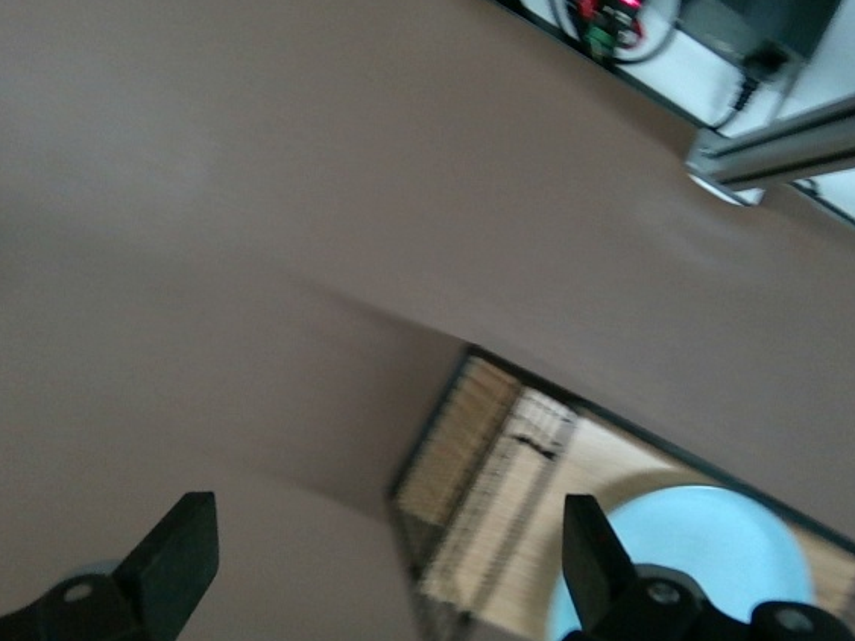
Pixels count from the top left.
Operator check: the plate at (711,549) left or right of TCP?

right

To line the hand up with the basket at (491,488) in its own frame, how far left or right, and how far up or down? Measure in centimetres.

right 5cm / down 8cm

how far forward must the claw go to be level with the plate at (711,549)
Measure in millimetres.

approx. 228mm

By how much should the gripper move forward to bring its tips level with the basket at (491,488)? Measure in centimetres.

approx. 21cm

